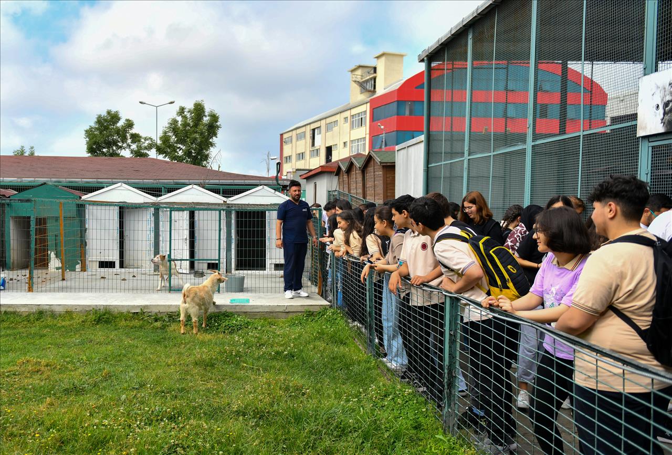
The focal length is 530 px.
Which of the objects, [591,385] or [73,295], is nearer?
[591,385]

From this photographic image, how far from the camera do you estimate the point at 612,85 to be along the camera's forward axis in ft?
24.5

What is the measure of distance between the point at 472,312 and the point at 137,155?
37964mm

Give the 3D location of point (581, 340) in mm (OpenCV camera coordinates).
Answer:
(1094, 502, 2379)

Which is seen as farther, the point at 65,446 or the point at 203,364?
the point at 203,364

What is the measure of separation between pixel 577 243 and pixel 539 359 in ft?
2.61

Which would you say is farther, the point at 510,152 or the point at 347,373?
the point at 510,152

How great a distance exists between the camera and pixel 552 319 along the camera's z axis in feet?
10.1

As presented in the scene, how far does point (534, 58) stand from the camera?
375 inches

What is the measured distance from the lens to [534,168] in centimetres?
935

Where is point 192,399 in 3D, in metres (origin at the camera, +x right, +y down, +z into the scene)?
(-1.30, 1.55, 4.83)

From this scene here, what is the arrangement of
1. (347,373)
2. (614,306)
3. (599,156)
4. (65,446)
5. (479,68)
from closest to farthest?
(614,306) < (65,446) < (347,373) < (599,156) < (479,68)

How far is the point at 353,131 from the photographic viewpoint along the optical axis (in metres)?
57.1

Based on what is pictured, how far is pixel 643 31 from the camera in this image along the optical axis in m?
6.74

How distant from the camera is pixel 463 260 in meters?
3.78

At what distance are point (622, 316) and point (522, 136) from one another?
788 centimetres

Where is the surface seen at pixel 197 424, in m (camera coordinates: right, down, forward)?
(-1.09, 1.54, 4.19)

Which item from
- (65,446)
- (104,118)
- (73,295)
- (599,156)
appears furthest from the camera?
(104,118)

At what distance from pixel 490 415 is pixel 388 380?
161 centimetres

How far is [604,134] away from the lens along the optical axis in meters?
7.57

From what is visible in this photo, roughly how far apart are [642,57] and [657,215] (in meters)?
2.68

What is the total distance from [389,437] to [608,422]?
66.0 inches

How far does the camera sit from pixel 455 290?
12.8 ft
